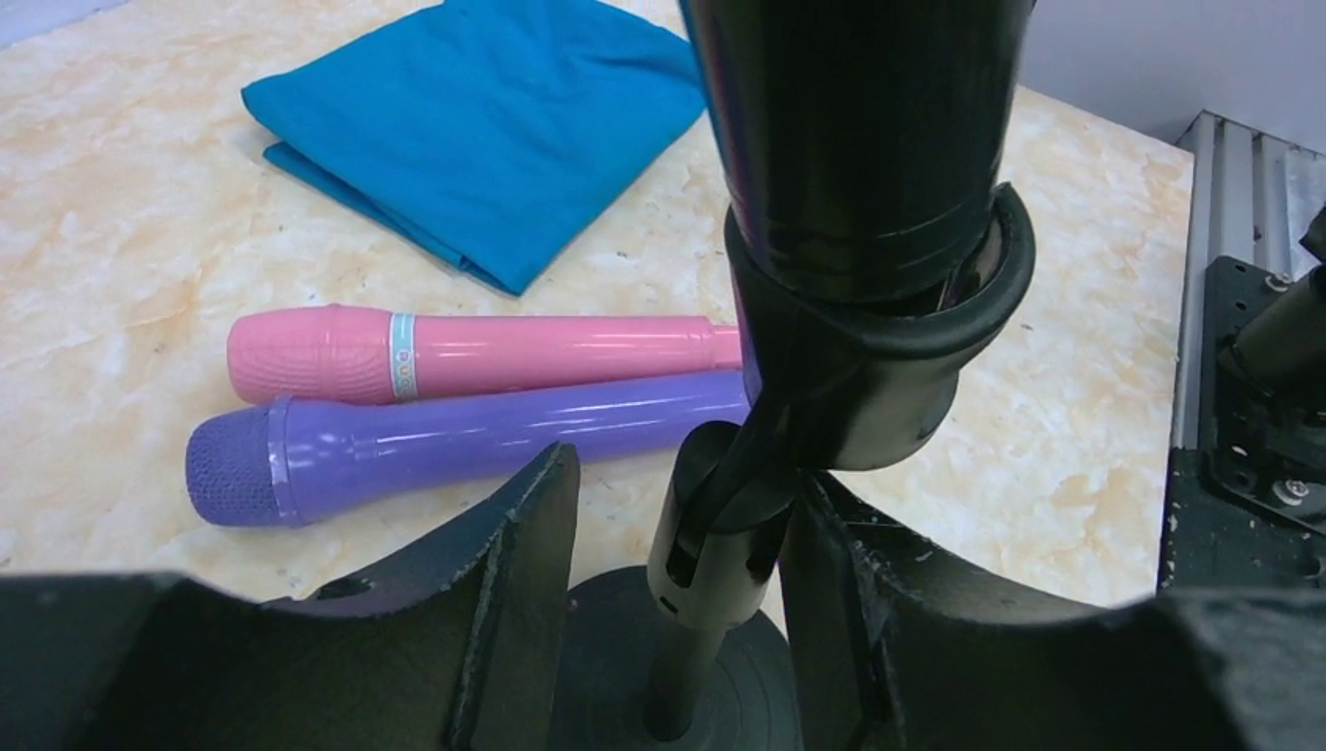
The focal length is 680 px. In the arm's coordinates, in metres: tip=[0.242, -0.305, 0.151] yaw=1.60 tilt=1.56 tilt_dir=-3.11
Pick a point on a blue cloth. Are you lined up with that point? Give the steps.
Blue cloth: at (480, 121)
Where the gripper would land if lowered vertically: (638, 645)
Error right in the image ≈ -0.105 m
Error up in the image ≈ 0.293 m
Image right, in the arm's axes = (cos(yaw), sin(yaw)) = (cos(1.60), sin(1.60)) = (-0.029, 1.000)
Image up, in the arm's axes = (-sin(yaw), cos(yaw)) = (-1.000, -0.029)
Move = error right × image right + error up × image up = -0.105 × (-0.029, 1.000) + 0.293 × (-1.000, -0.029) = (-0.290, -0.113) m
Target = tip + move = (0.242, -0.305) + (-0.290, -0.113) = (-0.048, -0.418) m
Distance to move = √((-0.290)² + (-0.113)²) = 0.311 m
Lined up (within 0.02 m)? 0.311 ≥ 0.02, so no
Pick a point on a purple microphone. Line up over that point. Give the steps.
Purple microphone: at (291, 460)
Where the gripper would land if lowered vertically: (638, 645)
Error right in the image ≈ -0.125 m
Error up in the image ≈ 0.046 m
Image right, in the arm's axes = (cos(yaw), sin(yaw)) = (cos(1.60), sin(1.60)) = (-0.029, 1.000)
Image up, in the arm's axes = (-sin(yaw), cos(yaw)) = (-1.000, -0.029)
Move = error right × image right + error up × image up = -0.125 × (-0.029, 1.000) + 0.046 × (-1.000, -0.029) = (-0.042, -0.126) m
Target = tip + move = (0.242, -0.305) + (-0.042, -0.126) = (0.200, -0.431) m
Distance to move = √((-0.042)² + (-0.126)²) = 0.133 m
Lined up before the move (within 0.02 m)? 0.133 ≥ 0.02, so no
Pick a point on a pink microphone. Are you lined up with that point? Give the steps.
Pink microphone: at (343, 352)
Where the gripper would land if lowered vertically: (638, 645)
Error right in the image ≈ -0.123 m
Error up in the image ≈ 0.098 m
Image right, in the arm's axes = (cos(yaw), sin(yaw)) = (cos(1.60), sin(1.60)) = (-0.029, 1.000)
Image up, in the arm's axes = (-sin(yaw), cos(yaw)) = (-1.000, -0.029)
Move = error right × image right + error up × image up = -0.123 × (-0.029, 1.000) + 0.098 × (-1.000, -0.029) = (-0.094, -0.126) m
Target = tip + move = (0.242, -0.305) + (-0.094, -0.126) = (0.148, -0.431) m
Distance to move = √((-0.094)² + (-0.126)²) = 0.157 m
Lined up (within 0.02 m)? 0.157 ≥ 0.02, so no
